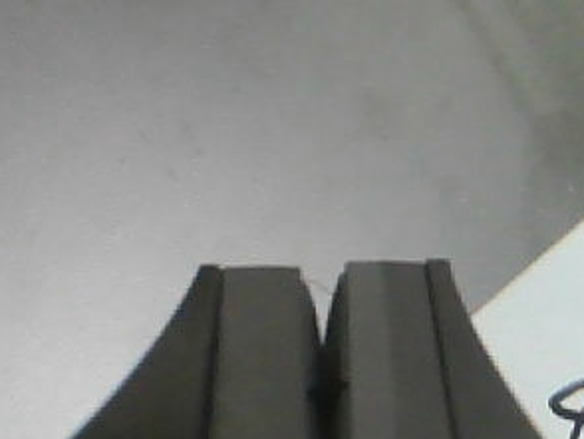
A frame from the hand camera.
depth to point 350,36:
14.2 in
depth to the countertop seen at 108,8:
12.2 in
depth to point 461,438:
3.4 in
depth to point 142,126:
12.0 in
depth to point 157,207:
11.9 in
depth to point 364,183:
13.6 in
